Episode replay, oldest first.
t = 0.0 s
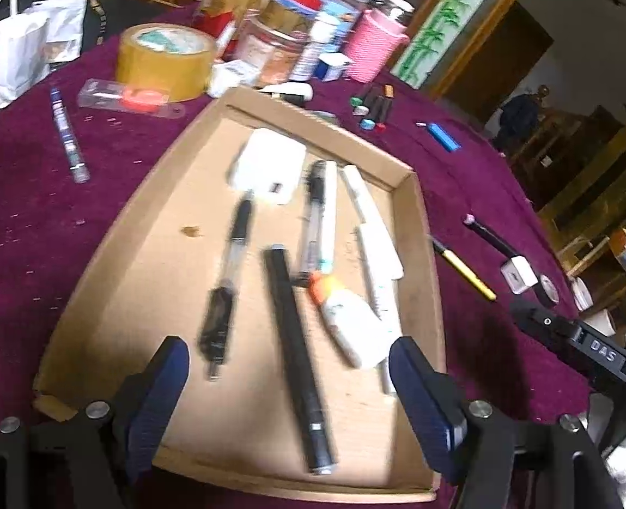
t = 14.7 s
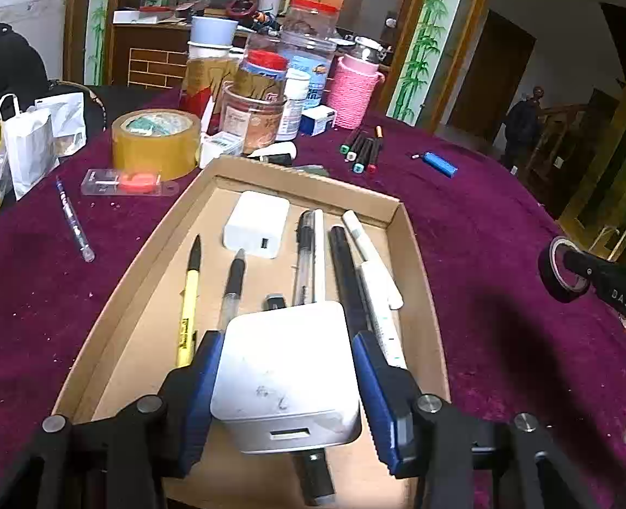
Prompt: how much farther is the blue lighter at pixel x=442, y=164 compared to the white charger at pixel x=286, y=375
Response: 50.3cm.

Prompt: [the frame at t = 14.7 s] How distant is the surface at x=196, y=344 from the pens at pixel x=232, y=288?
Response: Somewhere around 5.1cm.

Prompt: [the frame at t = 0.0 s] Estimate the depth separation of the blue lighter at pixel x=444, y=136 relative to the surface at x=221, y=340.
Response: My estimate is 41.4cm.

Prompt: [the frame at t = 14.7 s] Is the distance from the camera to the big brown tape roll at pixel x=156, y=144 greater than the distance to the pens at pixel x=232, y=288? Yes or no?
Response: Yes.

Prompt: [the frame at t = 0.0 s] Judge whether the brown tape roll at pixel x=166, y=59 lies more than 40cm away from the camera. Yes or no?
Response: No.

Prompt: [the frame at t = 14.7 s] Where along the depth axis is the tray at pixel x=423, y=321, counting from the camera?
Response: 23.8cm.

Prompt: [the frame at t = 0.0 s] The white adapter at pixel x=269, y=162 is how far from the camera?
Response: I'd say 24.9cm.

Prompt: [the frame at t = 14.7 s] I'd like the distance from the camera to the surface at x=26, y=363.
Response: Approximately 14.6cm.

